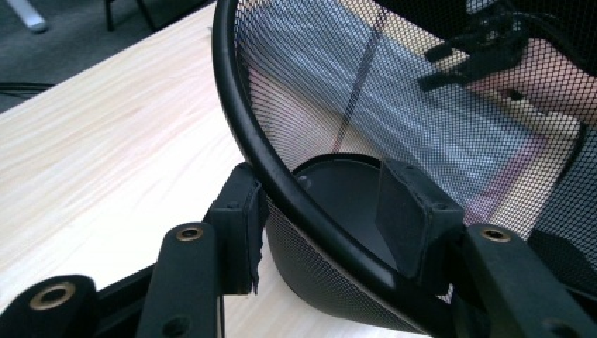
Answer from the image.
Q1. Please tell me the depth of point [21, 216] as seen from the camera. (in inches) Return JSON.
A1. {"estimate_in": 13.2}

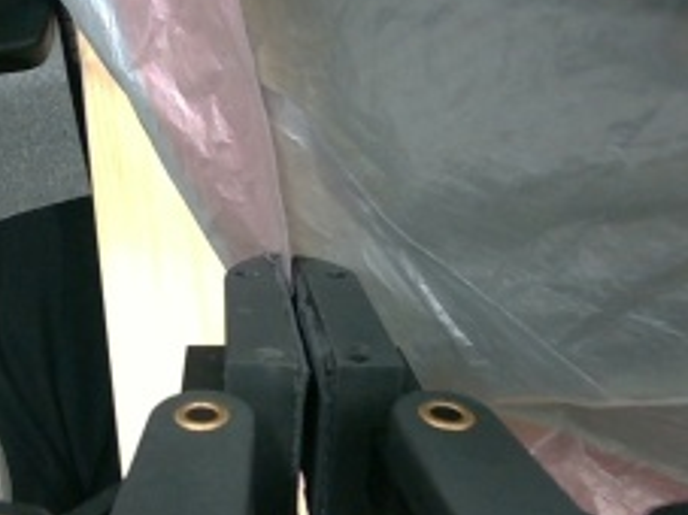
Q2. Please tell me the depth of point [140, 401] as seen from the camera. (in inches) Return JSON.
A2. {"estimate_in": 11.9}

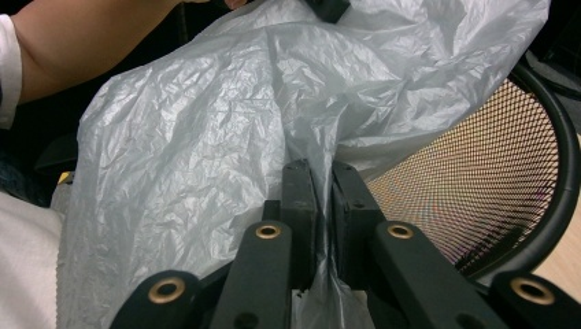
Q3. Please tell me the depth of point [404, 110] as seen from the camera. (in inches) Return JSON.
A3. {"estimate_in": 4.6}

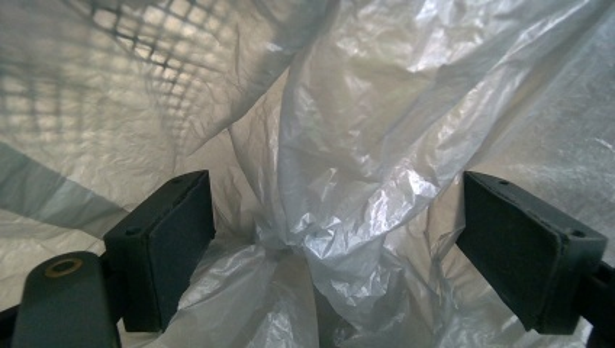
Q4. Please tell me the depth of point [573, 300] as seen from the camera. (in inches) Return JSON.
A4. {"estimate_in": 2.7}

